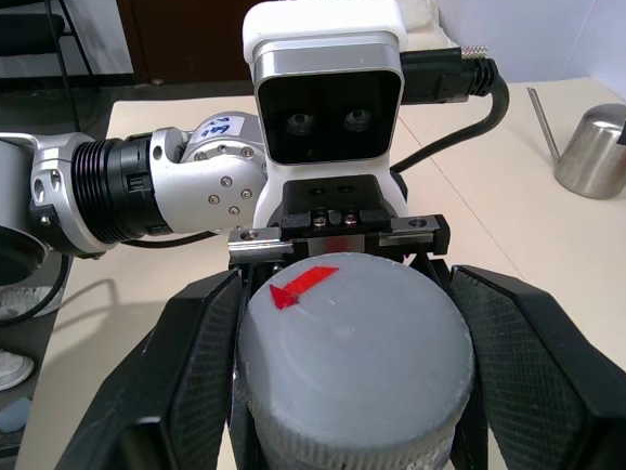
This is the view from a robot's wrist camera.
measured depth of pixel (x=417, y=400): 3 in.
pixel (x=255, y=346) z-depth: 3 in.
pixel (x=211, y=128) camera depth: 9 in.
measured depth of pixel (x=368, y=127): 6 in.
measured depth of pixel (x=30, y=266): 9 in.
pixel (x=342, y=216) observed depth: 6 in.
